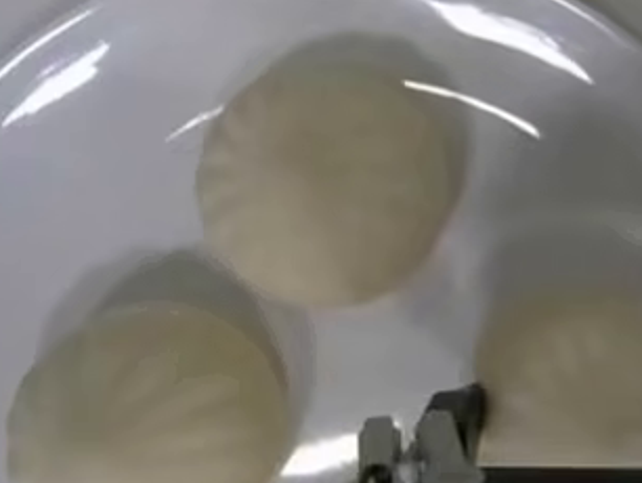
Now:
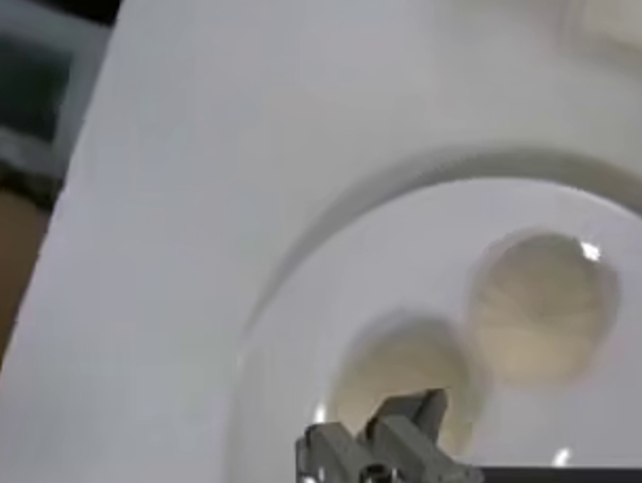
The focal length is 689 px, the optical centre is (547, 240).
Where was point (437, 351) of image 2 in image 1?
[193, 302]
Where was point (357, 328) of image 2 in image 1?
[43, 314]
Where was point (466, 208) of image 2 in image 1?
[130, 43]
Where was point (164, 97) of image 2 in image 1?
out of view
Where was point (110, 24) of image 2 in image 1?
out of view
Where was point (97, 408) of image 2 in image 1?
out of view
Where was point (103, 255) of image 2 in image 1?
out of view
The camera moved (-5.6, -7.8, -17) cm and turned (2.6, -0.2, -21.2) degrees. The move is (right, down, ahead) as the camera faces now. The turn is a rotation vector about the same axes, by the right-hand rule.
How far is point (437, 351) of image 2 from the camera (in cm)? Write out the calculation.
In image 1: (193, 302)
Lens distortion: small
Corrected for the turn = (193, 302) rotated by (-2.6, 0.2, 21.2) degrees = (192, 201)
Parallax in x = 192 - 437 = -245 px
Pixels from centre = 192 - 547 = -355 px
Depth = (focal length × move right - pixels from centre × move ahead) / parallax = (689 × (-5.6) - (-355) × (-17)) / (-245) = (-3858.4 - 6035) / (-245) = -9893.4 / (-245) = 40.4 cm
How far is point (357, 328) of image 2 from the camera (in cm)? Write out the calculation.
In image 1: (43, 314)
Lens distortion: small
Corrected for the turn = (43, 314) rotated by (-2.6, 0.2, 21.2) degrees = (48, 158)
Parallax in x = 48 - 357 = -309 px
Pixels from centre = 48 - 547 = -499 px
Depth = (focal length × move right - pixels from centre × move ahead) / parallax = (689 × (-5.6) - (-499) × (-17)) / (-309) = (-3858.4 - 8483) / (-309) = -12341.4 / (-309) = 39.9 cm
